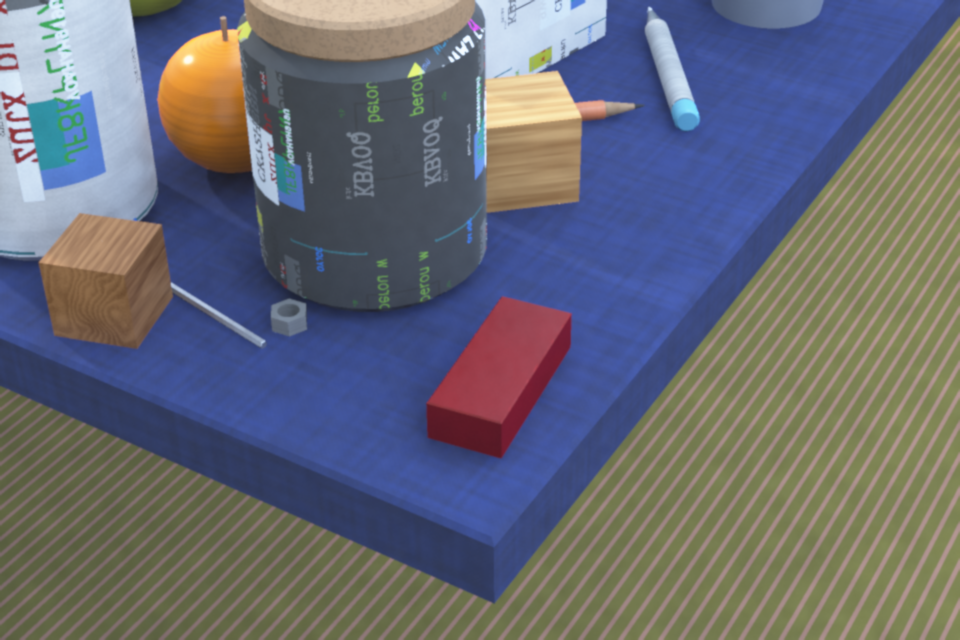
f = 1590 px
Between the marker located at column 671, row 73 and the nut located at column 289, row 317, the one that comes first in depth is the nut.
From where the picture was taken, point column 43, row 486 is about 63.6 inches away.
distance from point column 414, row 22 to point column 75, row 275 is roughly 6.1 inches
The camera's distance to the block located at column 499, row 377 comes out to 21.5 inches.
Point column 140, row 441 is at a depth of 22.9 inches.
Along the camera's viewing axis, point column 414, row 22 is 21.0 inches out.
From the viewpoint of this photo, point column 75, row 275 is 22.5 inches away.
